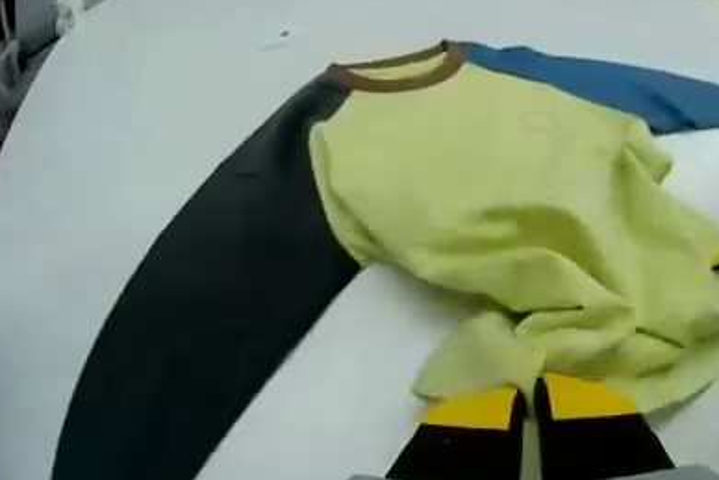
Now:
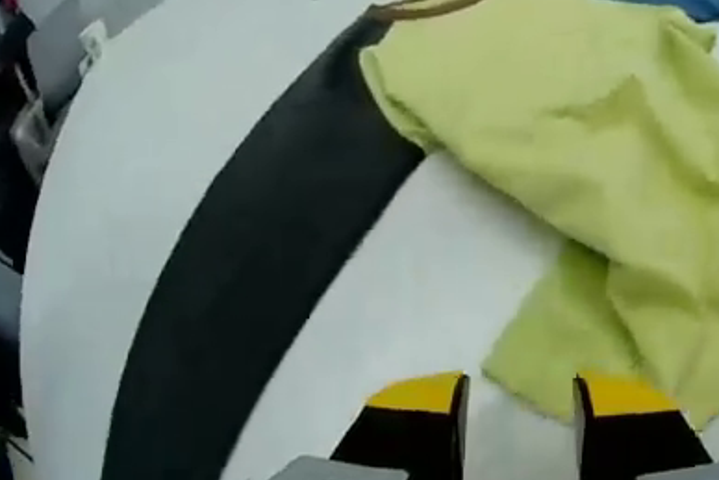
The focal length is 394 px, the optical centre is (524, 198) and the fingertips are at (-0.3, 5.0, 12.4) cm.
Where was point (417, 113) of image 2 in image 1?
[358, 215]
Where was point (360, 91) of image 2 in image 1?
[305, 176]
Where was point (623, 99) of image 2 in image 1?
[563, 219]
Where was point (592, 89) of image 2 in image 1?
[535, 203]
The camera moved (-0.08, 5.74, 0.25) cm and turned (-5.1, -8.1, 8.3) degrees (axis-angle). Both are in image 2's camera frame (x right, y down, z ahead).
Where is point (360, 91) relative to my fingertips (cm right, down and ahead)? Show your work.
Match in image 1: (305, 176)
Lens distortion: too large to triangulate
Depth by eye ≈ 25.6 cm
Right of the camera ≈ -11.7 cm
Down from the camera ≈ -7.6 cm
From the fingertips = (right, down, depth) − fingertips = (-11.7, -7.6, 25.6) − (-0.3, 5.0, 12.4) = (-11.4, -12.6, 13.2) cm
Between the fingers? no
